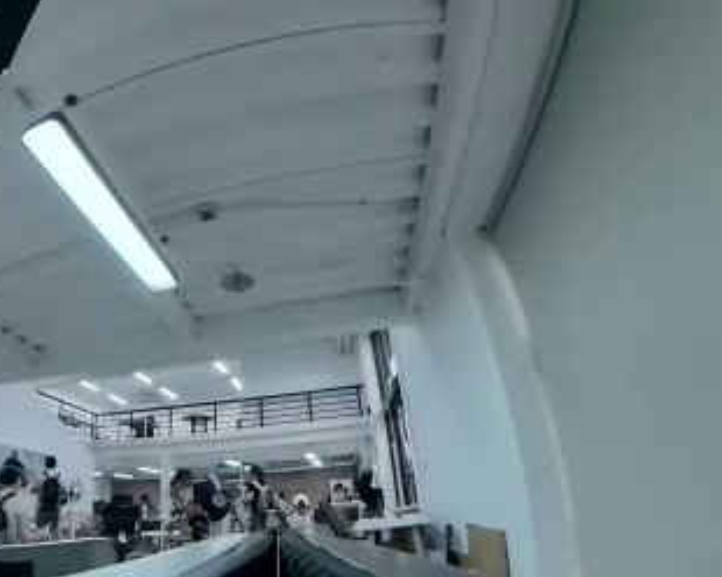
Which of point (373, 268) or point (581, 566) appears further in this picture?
point (373, 268)

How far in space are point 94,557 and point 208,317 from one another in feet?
9.431

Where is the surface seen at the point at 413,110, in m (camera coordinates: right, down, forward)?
(0.258, -0.826, 1.645)

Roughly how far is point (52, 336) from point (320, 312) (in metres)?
2.467

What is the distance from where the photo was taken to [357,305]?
9.308 feet

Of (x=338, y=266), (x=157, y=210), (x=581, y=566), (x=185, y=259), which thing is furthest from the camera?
(x=338, y=266)

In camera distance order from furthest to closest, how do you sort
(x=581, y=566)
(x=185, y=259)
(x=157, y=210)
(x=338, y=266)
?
(x=338, y=266) → (x=185, y=259) → (x=157, y=210) → (x=581, y=566)

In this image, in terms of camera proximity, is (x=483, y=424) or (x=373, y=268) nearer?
(x=483, y=424)

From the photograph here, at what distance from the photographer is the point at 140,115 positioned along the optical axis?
1309mm

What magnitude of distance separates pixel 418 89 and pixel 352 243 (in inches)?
40.73

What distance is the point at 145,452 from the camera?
3325 mm

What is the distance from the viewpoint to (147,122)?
4.412 feet

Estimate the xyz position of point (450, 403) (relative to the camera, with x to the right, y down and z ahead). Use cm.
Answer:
(60.2, 72.6, 223.2)

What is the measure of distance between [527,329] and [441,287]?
683mm

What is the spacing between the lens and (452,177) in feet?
5.830

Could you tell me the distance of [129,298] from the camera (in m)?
2.298

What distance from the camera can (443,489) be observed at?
2.402 metres

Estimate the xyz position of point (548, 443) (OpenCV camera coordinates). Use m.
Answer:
(0.843, 0.628, 1.401)

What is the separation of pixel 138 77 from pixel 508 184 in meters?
1.642

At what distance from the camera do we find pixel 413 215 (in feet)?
7.330

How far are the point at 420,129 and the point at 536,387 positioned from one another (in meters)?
1.312

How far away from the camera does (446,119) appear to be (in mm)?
1574

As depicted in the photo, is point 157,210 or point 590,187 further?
point 157,210
